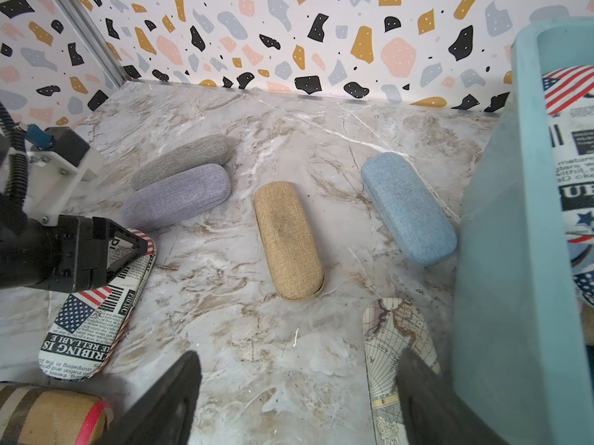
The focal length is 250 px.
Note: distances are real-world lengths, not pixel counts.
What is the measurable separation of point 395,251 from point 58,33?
0.81 metres

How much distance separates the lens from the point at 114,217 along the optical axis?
398 mm

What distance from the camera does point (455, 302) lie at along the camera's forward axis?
25.2 centimetres

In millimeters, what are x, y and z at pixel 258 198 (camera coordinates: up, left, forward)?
(30, 52, 337)

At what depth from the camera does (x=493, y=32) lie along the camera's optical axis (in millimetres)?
355

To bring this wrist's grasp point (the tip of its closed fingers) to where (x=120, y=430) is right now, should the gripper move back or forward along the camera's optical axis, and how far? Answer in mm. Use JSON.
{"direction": "back", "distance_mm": 35}

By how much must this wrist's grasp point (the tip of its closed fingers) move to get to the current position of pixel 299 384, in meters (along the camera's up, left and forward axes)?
(-0.098, -0.001, 0.150)

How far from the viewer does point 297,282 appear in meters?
0.27

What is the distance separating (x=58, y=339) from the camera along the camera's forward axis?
272 millimetres

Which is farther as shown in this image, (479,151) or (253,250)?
(479,151)

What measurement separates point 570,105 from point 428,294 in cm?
18.6

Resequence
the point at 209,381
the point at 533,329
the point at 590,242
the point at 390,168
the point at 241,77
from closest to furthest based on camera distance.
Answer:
1. the point at 533,329
2. the point at 590,242
3. the point at 209,381
4. the point at 390,168
5. the point at 241,77

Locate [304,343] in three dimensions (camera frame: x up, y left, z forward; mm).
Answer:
(-119, -8, 264)

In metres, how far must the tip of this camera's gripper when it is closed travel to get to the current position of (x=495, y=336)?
0.13

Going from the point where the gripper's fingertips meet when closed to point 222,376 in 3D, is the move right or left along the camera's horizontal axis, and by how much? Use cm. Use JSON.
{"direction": "left", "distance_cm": 7.8}

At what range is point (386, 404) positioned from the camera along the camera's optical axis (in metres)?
0.20

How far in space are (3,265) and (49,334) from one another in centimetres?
12.7

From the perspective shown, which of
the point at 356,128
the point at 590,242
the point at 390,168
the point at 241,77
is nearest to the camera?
the point at 590,242

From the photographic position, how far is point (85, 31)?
1.910 ft

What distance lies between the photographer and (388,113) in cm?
43.6

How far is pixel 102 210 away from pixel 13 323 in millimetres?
171

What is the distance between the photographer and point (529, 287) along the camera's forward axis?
104mm

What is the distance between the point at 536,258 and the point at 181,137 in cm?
52.6

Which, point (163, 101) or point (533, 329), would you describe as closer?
point (533, 329)

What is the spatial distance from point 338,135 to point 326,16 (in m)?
0.18

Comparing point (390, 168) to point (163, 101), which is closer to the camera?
point (390, 168)

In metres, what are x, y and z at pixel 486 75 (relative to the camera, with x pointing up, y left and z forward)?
(0.219, -0.303, 0.395)
